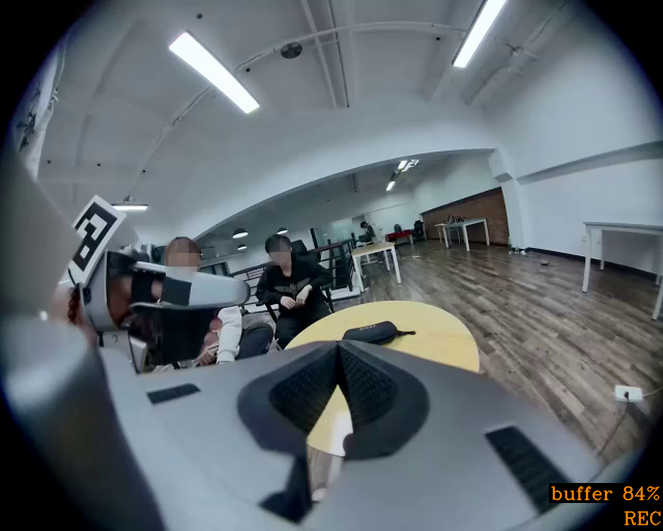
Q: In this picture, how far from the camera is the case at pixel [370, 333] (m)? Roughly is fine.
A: 0.4
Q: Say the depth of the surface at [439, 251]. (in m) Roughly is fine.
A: 4.1
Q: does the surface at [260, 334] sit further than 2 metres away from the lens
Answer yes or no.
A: no
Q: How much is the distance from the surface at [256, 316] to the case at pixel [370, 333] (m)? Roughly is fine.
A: 3.1
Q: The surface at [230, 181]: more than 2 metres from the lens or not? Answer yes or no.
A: yes
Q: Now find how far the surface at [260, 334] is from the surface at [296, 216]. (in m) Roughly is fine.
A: 5.4
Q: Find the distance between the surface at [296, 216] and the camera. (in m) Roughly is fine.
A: 5.6
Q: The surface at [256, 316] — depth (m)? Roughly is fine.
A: 2.9
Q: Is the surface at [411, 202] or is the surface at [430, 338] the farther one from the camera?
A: surface at [411, 202]
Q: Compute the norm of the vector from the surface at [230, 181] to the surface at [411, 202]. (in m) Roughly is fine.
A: 6.6
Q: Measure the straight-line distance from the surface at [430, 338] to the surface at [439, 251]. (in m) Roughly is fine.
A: 4.7
